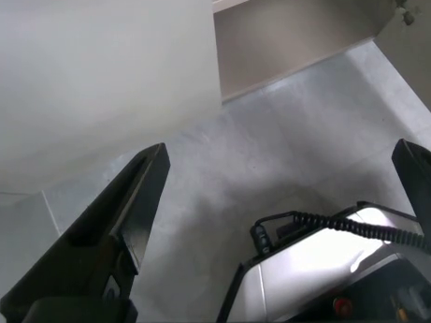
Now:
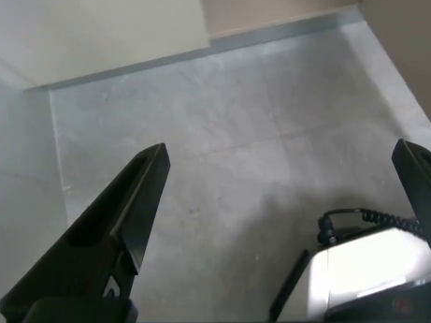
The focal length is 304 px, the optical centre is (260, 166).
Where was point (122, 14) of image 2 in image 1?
[132, 117]
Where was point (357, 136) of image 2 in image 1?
[386, 171]
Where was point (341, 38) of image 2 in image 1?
[351, 65]
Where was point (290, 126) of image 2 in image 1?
[316, 174]
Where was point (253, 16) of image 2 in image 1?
[265, 67]
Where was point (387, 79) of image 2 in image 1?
[405, 103]
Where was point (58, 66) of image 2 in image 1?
[54, 174]
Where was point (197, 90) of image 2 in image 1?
[209, 151]
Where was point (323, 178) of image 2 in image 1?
hidden
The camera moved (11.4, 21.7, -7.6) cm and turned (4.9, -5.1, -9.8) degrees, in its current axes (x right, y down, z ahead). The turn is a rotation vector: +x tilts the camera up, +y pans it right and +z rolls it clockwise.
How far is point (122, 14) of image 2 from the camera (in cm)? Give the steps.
In image 1: (132, 117)
Lens distortion: small
Without the rotation = (132, 117) rotated by (-4.9, 5.1, 9.8) degrees = (172, 127)
Shift in y = 127 - 14 = 113 px
Pixels from centre = 127 - 166 = -39 px
Depth = (focal length * move down - pixels from centre * move ahead) / shift = (304 * 21.7 - (-39) * (-7.6)) / 113 = (6596.8 - 296.4) / 113 = 6300.4 / 113 = 55.8 cm
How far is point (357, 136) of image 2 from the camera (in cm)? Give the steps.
In image 1: (386, 171)
Lens distortion: small
Without the rotation = (386, 171) rotated by (-4.9, 5.1, 9.8) degrees = (415, 223)
Shift in y = 223 - 136 = 87 px
Pixels from centre = 223 - 166 = 57 px
Depth = (focal length * move down - pixels from centre * move ahead) / shift = (304 * 21.7 - 57 * (-7.6)) / 87 = (6596.8 - (-433.2)) / 87 = 7030 / 87 = 80.8 cm
